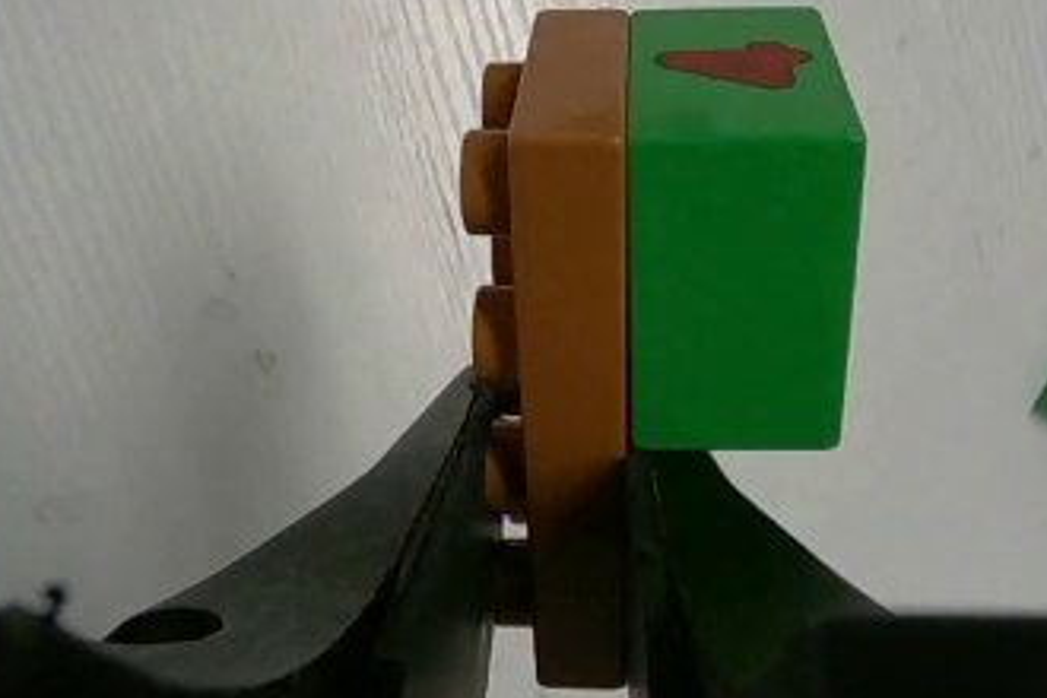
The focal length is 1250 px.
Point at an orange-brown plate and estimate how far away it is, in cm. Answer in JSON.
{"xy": [579, 341], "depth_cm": 10.9}
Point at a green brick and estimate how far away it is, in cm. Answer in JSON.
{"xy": [744, 230], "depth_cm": 10.3}
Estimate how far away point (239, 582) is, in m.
0.09
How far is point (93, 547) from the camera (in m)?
0.27
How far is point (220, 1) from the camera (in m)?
0.28
